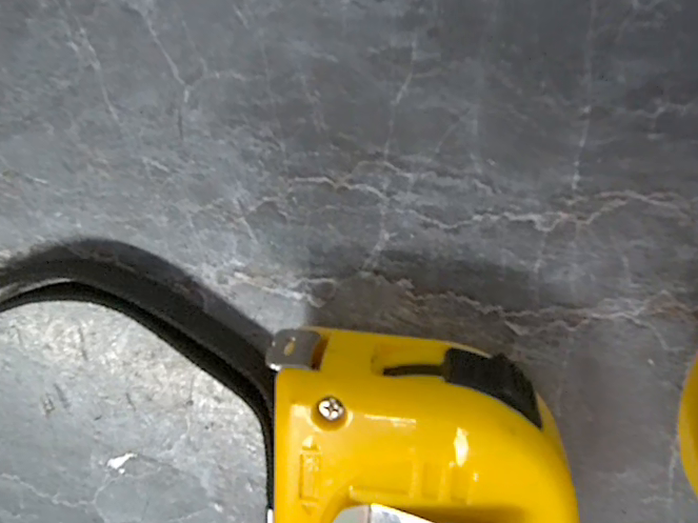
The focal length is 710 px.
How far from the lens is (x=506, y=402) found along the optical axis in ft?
0.40

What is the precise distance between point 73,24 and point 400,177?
0.217 ft

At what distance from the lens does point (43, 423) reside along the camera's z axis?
159 mm

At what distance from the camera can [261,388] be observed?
141mm

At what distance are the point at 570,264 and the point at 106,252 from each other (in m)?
0.09

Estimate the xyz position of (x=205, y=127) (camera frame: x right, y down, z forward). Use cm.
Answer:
(-2.7, -2.3, 13.2)

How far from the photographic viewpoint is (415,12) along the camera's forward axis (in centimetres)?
12.1

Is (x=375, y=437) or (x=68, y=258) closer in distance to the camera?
(x=375, y=437)

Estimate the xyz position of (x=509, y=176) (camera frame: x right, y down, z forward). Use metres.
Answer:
(0.028, -0.014, 0.128)

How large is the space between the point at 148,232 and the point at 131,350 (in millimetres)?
26

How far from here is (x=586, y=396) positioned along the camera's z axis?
139 mm

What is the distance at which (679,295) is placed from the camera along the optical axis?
0.429 ft

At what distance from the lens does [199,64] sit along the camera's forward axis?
12.9cm

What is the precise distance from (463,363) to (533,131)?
4.0cm

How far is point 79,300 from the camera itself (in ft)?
0.46

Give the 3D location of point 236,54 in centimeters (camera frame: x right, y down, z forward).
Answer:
(-2.1, -3.5, 12.7)

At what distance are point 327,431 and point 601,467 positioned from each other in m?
0.06

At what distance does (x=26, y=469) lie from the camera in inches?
6.47

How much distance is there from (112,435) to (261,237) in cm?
5.8
